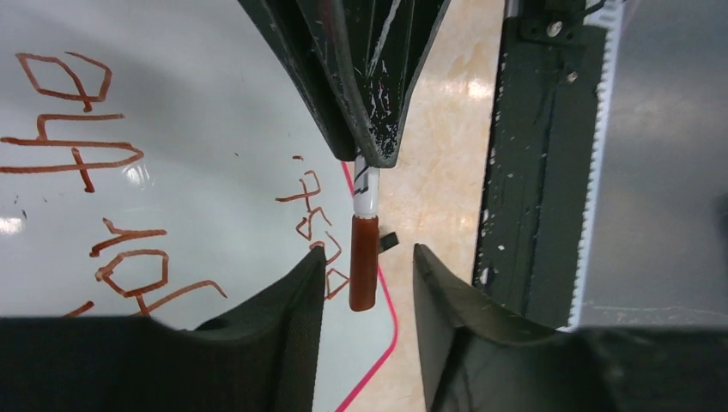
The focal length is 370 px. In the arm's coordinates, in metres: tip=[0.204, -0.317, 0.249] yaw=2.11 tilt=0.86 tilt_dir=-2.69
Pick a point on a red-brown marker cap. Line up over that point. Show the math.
Red-brown marker cap: pixel (365, 227)
Where the gripper would land: (368, 252)
Error right in the image ~ -0.001 m
Error up in the image ~ 0.011 m
Image right, in the arm's axes = (cos(yaw), sin(yaw)) = (cos(2.11), sin(2.11)) = (-0.513, 0.858)
Image up, in the arm's axes = (-sin(yaw), cos(yaw)) = (-0.858, -0.513)
Move = error right * image right + error up * image up = -0.001 * (-0.513, 0.858) + 0.011 * (-0.858, -0.513) = (-0.009, -0.007) m
Goal = tip + move = (0.204, -0.317) + (-0.009, -0.007) = (0.195, -0.324) m
Distance to move = sqrt((-0.009)**2 + (-0.007)**2) = 0.011 m
Lined up already (within 0.02 m)? 0.011 < 0.02, so yes
